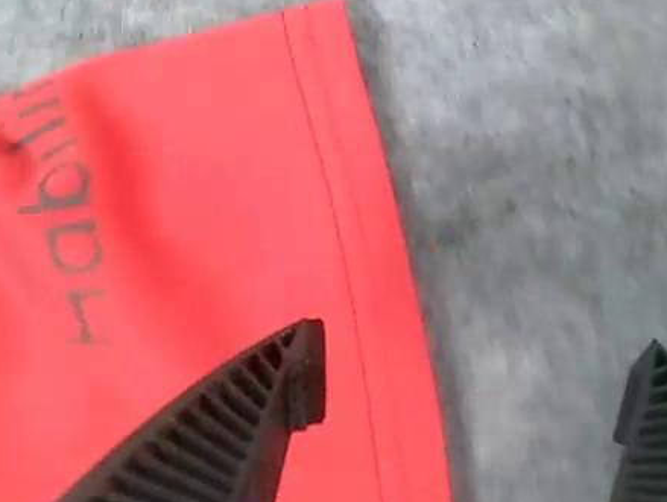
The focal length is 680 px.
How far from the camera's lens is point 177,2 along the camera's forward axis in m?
0.192

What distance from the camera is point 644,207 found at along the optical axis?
7.24 inches

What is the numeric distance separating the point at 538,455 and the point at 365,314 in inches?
2.35

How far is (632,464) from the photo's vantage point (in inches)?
3.59

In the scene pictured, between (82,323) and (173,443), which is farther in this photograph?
(82,323)

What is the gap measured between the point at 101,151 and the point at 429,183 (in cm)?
8.9

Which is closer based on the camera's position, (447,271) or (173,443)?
(173,443)

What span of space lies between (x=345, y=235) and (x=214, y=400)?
8.8 cm

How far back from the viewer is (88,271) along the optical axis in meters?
0.187

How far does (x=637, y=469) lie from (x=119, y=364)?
13.6 cm

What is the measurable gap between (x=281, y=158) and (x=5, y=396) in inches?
3.79

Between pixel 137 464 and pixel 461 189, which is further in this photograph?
pixel 461 189

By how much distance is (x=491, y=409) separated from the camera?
0.603 ft

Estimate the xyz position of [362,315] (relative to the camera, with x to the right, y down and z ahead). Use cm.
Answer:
(0.8, 1.8, 18.6)

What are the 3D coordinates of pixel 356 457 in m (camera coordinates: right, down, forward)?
(0.006, 0.055, 0.186)

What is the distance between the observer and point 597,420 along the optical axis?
0.598 ft

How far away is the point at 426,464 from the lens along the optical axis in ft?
0.606

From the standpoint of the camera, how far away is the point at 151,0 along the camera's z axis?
7.57 inches

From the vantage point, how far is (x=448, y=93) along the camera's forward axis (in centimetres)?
18.7

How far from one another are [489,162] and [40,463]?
14.3cm

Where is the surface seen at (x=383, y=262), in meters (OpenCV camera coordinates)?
(0.014, 0.003, 0.186)
